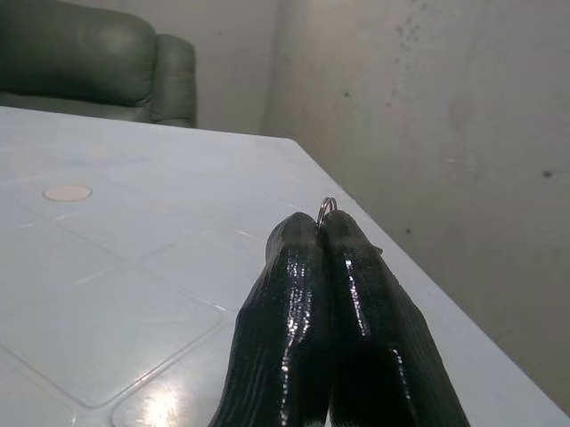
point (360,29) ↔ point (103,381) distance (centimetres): 93.1
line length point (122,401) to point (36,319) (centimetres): 9.6
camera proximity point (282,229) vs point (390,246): point (282,229)
